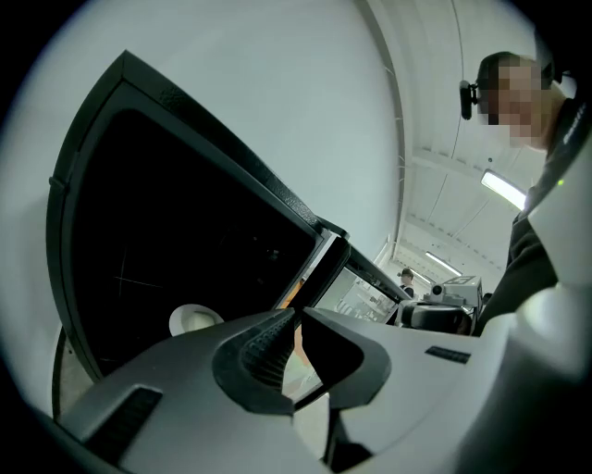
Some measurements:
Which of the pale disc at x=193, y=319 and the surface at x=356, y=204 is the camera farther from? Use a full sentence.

For the pale disc at x=193, y=319 versus the surface at x=356, y=204, the deeper object is the surface at x=356, y=204.

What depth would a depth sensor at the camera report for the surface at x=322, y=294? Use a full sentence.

From the viewpoint of this photo, the surface at x=322, y=294 is 25.3 cm away.

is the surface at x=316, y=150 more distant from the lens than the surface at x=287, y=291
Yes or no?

yes

